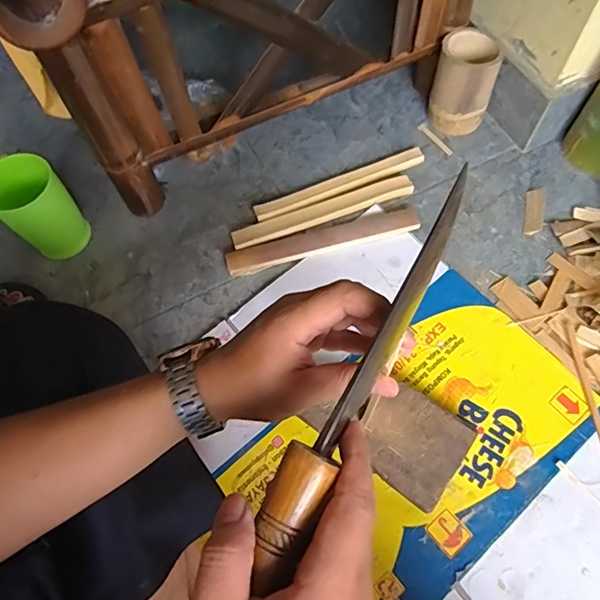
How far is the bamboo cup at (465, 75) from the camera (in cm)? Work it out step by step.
Endpoints: (475, 28), (450, 136)
Real span ≈ 16.6 cm
Span in pixels = √((475 − 450)² + (136 − 28)²) = 111 px
Focal length ≈ 480 px
Depth = focal length × real span / span in pixels = 480 × 16.6 / 111 = 71.8 cm
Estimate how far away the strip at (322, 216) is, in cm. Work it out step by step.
Endpoints: (232, 243), (411, 182)
Real span ≈ 27.5 cm
Span in pixels = √((411 − 232)² + (243 − 182)²) = 189 px
Depth = focal length × real span / span in pixels = 480 × 27.5 / 189 = 69.8 cm
